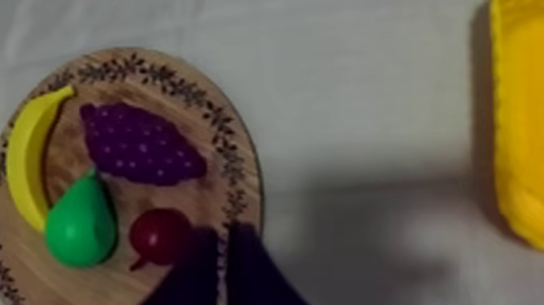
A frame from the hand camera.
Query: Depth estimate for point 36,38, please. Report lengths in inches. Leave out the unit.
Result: 20.4
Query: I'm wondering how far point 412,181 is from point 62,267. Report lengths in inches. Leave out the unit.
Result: 12.7
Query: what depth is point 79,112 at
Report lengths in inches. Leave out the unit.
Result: 17.5
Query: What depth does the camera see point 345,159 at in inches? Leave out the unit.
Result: 16.2
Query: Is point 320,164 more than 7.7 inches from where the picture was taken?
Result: Yes
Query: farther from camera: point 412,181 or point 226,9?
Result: point 226,9
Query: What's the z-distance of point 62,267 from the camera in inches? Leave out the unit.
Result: 17.7
